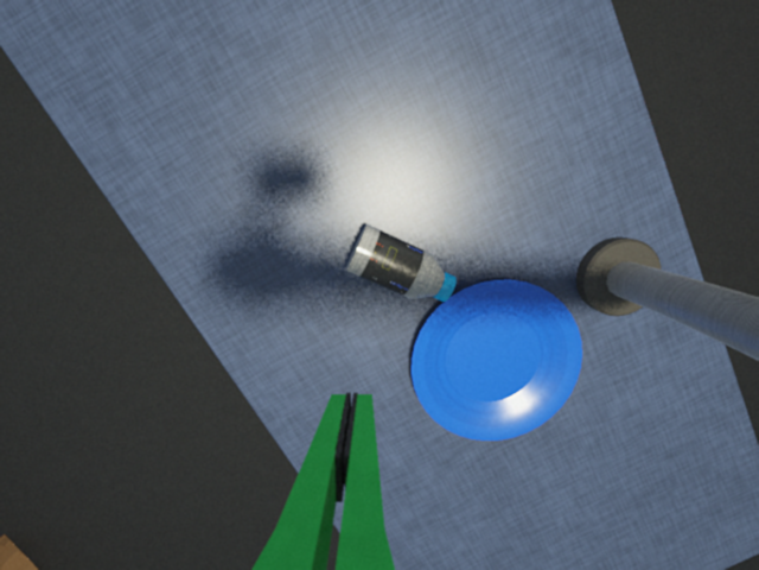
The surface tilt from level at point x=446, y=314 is 22°.
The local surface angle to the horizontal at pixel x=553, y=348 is 22°.
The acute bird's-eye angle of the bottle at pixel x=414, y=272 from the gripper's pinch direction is 26°.
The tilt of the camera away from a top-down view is 14°.
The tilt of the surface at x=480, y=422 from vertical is 68°.
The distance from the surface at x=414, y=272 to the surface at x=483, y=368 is 17 cm.
